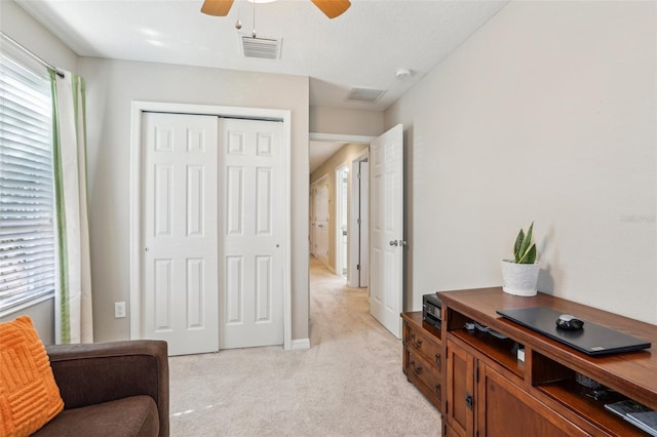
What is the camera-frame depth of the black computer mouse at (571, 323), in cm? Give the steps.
Opposite edges: (556, 320), (583, 326)
Actual size across the view ≈ 9.0 cm
Size in pixels = sqrt((583 - 556)^2 + (326 - 320)^2) = 28 px
Focal length ≈ 310 px
Depth = focal length * actual size / size in pixels = 310 * 9.0 / 28 = 99.6 cm
